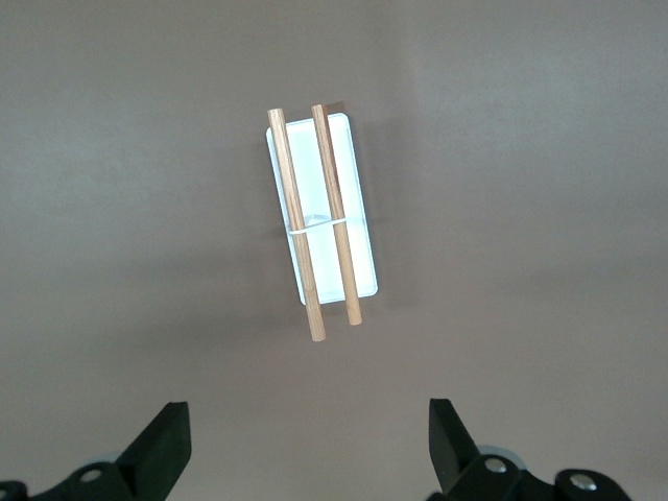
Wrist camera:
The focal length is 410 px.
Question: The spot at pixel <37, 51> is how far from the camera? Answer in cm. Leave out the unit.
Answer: 50.5

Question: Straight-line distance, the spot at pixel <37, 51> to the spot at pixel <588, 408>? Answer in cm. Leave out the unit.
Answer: 88.1

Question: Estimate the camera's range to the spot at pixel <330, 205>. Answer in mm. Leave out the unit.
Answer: 436

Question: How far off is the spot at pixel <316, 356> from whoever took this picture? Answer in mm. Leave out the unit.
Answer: 571

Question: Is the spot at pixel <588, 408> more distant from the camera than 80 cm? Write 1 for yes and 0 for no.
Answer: 0

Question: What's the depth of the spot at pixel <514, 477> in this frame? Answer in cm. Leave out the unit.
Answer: 9.9

